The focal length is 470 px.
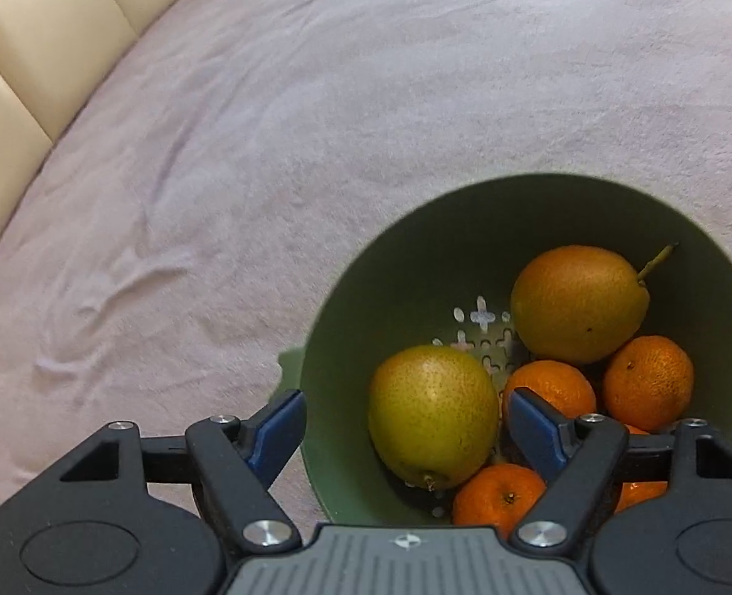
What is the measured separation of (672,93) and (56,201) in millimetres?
823

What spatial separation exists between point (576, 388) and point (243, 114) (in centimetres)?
47.7

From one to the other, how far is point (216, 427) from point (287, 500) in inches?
6.69

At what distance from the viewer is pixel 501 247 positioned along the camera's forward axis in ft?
0.770

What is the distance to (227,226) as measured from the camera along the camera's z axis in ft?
1.310

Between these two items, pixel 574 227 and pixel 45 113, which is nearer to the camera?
pixel 574 227

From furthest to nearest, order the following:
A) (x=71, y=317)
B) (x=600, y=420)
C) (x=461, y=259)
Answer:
(x=71, y=317)
(x=461, y=259)
(x=600, y=420)

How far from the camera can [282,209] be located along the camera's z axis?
38.3 centimetres

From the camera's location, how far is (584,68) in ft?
1.162

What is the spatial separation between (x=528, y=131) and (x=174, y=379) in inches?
12.99

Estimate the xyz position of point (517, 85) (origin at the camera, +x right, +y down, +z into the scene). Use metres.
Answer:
(0.132, -0.189, 0.371)

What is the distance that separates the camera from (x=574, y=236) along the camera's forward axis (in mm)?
214

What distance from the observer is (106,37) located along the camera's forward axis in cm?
93.6

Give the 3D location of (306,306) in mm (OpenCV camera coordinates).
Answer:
(-40, 6, 316)

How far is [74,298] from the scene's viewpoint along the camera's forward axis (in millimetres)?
444

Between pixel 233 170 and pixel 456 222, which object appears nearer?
pixel 456 222

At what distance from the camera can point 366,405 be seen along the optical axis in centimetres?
22.5
